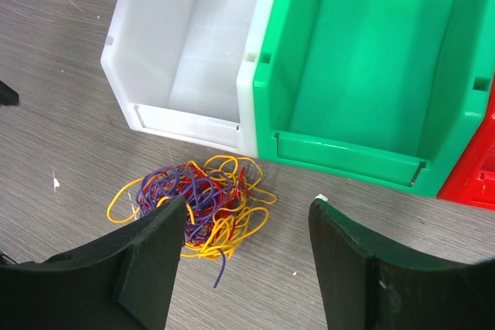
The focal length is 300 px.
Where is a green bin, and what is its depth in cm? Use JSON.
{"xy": [377, 67], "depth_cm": 23.2}
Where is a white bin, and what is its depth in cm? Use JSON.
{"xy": [183, 47], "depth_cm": 28.8}
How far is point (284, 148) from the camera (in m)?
0.21
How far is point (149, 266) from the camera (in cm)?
9.6
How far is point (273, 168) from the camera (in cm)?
25.1
